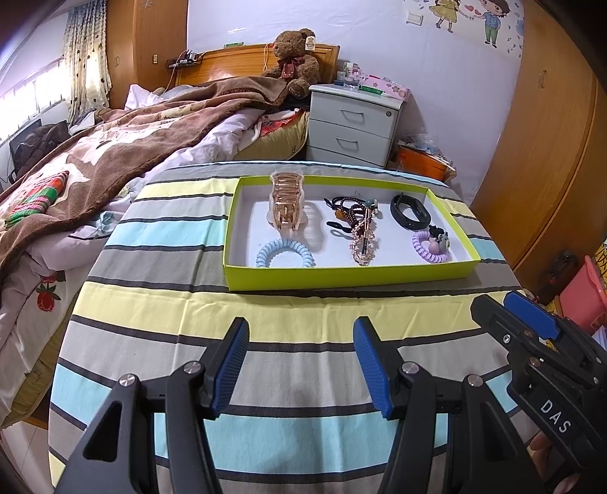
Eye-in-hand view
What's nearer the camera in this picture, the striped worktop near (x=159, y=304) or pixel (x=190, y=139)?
The striped worktop near (x=159, y=304)
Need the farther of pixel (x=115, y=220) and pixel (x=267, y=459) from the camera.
Pixel (x=115, y=220)
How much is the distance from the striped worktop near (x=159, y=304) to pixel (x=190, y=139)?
637 millimeters
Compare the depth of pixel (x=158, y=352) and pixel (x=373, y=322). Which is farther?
Pixel (x=373, y=322)
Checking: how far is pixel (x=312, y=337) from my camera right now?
181 millimeters
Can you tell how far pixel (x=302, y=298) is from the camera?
203 millimeters
